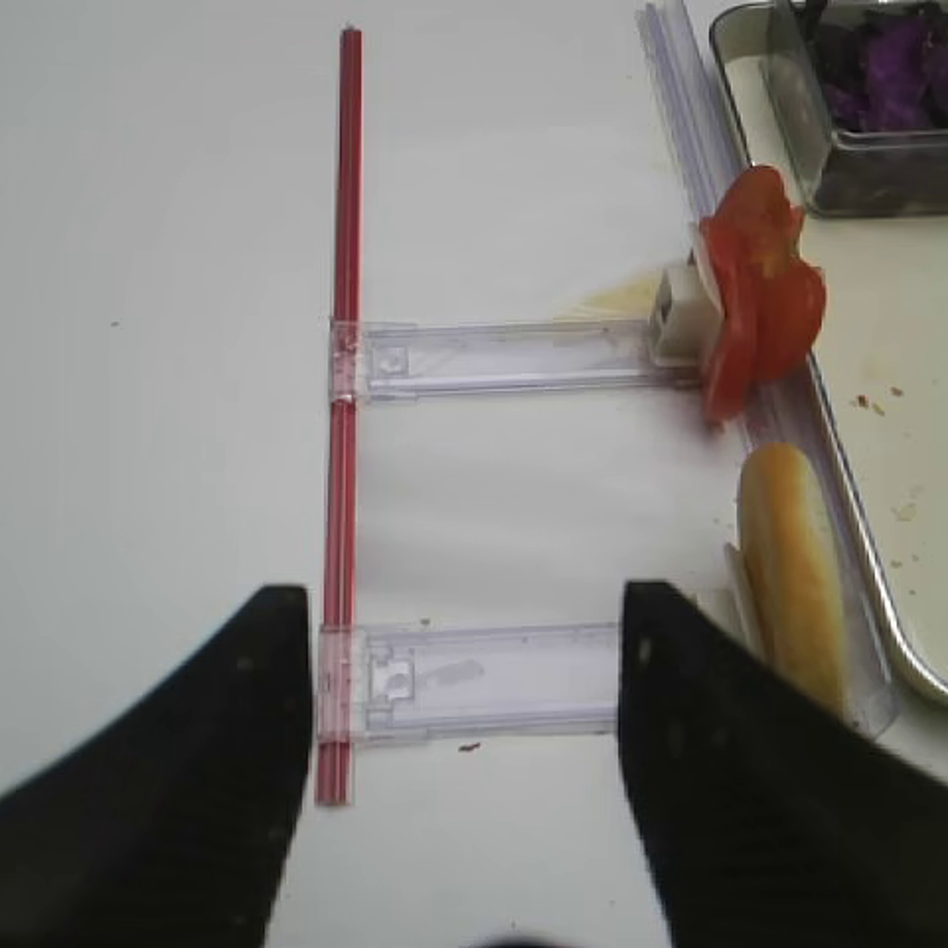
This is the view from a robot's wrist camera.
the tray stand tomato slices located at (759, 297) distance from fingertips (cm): 27.7
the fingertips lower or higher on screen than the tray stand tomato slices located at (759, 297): lower
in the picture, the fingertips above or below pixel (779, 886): above
